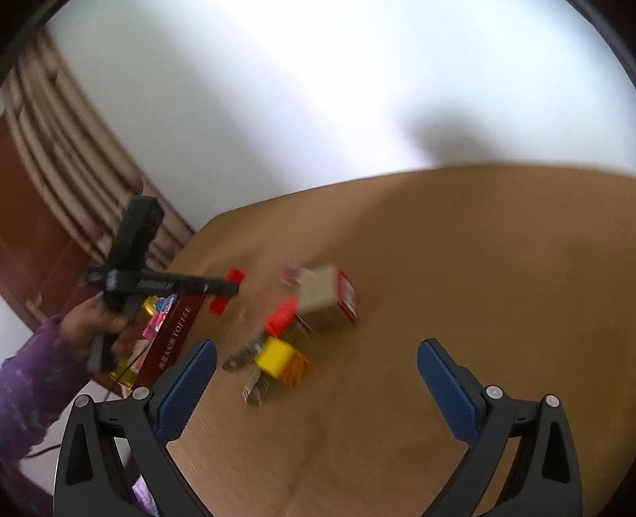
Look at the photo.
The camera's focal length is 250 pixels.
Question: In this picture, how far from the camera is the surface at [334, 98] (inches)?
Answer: 14 in

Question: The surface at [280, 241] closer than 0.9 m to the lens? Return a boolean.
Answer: true

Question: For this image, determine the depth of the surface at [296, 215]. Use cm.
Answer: 41 cm

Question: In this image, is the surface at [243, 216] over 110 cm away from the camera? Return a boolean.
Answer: false

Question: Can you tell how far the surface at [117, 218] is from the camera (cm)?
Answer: 80 cm

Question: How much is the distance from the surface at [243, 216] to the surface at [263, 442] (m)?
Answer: 0.51 m

